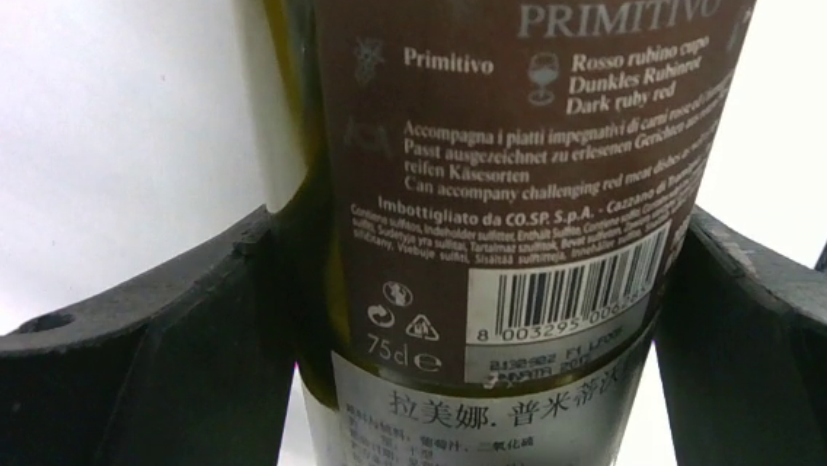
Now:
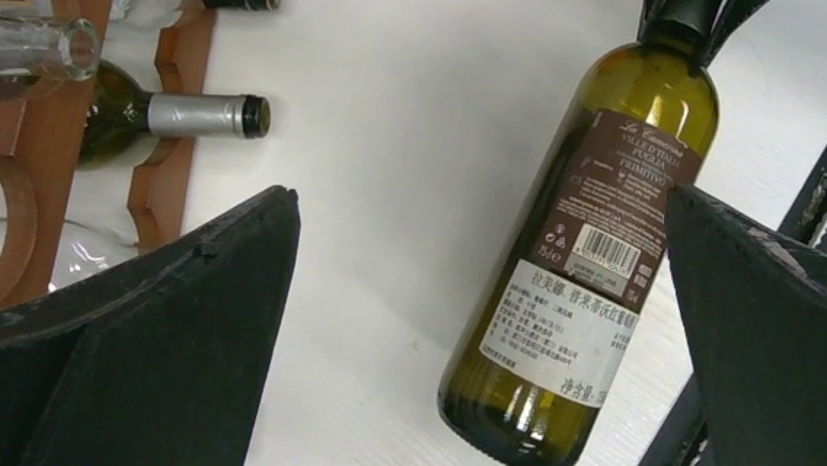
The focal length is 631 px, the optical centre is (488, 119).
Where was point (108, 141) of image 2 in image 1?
out of view
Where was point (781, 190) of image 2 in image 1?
out of view
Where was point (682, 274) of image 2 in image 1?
on the gripper
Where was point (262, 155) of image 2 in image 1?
out of view
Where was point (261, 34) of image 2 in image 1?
out of view
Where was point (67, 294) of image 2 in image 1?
on the gripper
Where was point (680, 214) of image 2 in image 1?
on the gripper
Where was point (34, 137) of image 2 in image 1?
out of view
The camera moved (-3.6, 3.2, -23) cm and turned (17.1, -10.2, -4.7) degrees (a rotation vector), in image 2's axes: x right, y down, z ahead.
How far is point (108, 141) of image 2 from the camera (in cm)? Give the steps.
Same point in image 1: out of view, so can't triangulate
Estimated depth ≈ 38.5 cm
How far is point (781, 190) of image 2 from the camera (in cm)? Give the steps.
Same point in image 1: out of view, so can't triangulate
Estimated depth ≈ 40.6 cm
